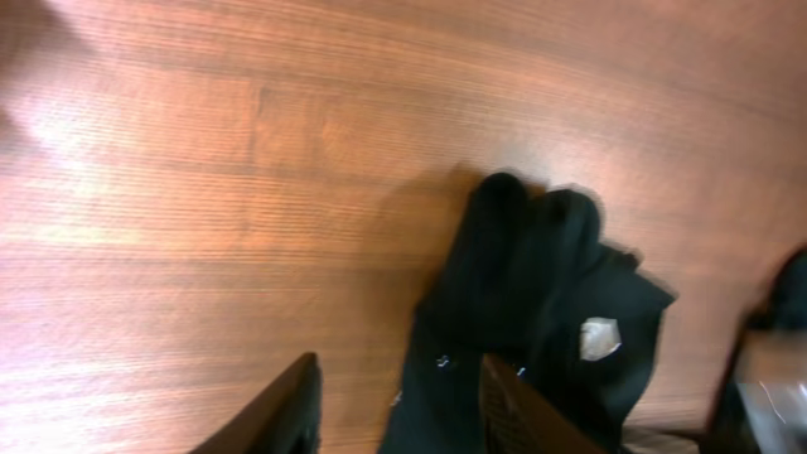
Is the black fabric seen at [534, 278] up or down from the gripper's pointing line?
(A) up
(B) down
(B) down
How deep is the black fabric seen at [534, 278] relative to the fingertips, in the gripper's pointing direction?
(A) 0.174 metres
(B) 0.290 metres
(A) 0.174 metres
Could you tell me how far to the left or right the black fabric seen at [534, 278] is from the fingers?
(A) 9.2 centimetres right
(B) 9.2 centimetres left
(A) 9.2 centimetres right
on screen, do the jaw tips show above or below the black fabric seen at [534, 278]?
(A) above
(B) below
(B) below
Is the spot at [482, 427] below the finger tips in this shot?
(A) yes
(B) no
(A) yes
